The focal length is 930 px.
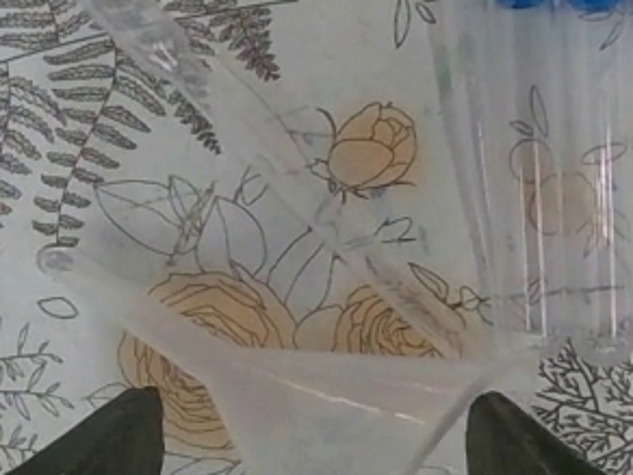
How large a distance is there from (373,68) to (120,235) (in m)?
0.064

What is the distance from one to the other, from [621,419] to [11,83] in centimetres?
14.6

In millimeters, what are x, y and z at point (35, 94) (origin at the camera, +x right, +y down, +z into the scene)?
(-61, -31, 205)

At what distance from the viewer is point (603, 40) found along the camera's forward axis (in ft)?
0.589

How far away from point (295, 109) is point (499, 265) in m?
0.052

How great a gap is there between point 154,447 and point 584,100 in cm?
10.3

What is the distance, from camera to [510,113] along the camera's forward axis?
184 millimetres

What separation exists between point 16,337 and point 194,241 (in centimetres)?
4.7

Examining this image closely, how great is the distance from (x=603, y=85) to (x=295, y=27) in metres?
0.062

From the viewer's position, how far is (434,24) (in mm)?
186

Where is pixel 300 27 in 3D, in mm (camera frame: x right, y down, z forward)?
(-3, -42, 192)

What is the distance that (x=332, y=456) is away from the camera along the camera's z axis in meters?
0.193

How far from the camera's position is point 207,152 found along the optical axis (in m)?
0.197

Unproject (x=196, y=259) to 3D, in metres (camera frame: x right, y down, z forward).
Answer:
(-0.025, 0.005, 0.198)

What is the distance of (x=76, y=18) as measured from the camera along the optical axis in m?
0.203

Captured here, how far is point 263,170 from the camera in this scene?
195 mm

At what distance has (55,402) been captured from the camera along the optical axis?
0.675ft

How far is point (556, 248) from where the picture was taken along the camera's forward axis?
7.18 inches
